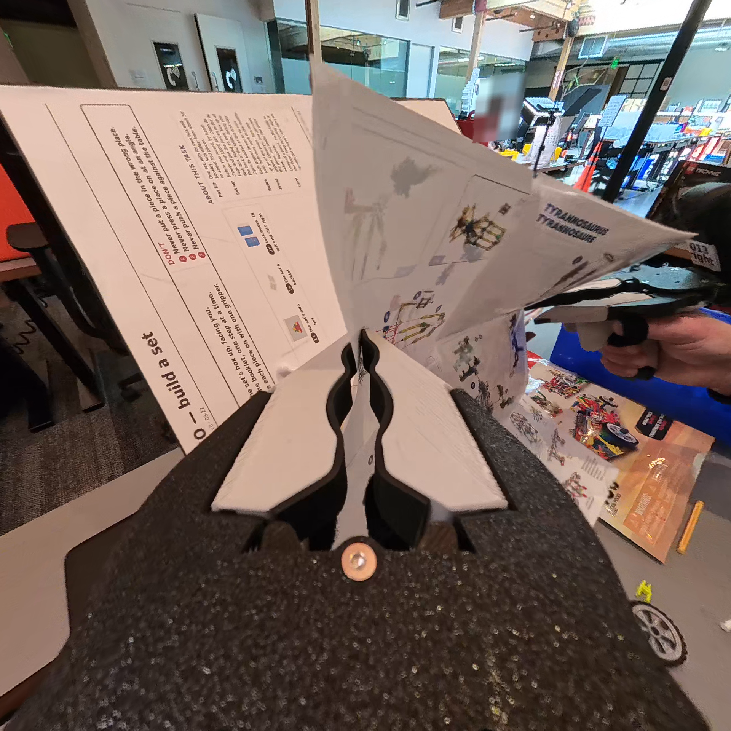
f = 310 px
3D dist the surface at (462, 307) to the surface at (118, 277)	22.7 cm
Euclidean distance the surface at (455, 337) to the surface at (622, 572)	31.6 cm
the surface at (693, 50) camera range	462.9 cm
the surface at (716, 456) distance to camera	42.6 cm
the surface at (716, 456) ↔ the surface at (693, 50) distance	784.1 cm
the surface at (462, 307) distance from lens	21.3 cm
